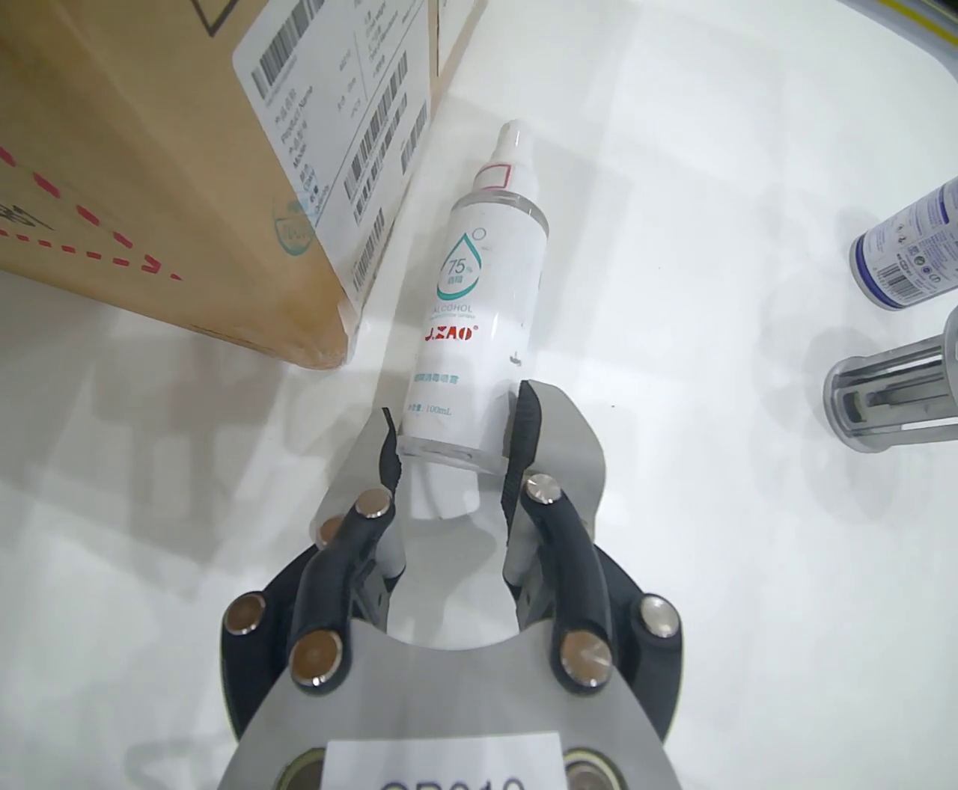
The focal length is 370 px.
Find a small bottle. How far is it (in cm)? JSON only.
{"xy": [467, 377], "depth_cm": 11.0}
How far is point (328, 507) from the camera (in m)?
0.09
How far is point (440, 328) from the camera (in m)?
0.12
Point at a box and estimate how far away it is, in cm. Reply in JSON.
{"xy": [207, 218], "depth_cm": 6.3}
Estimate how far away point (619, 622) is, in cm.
6.8
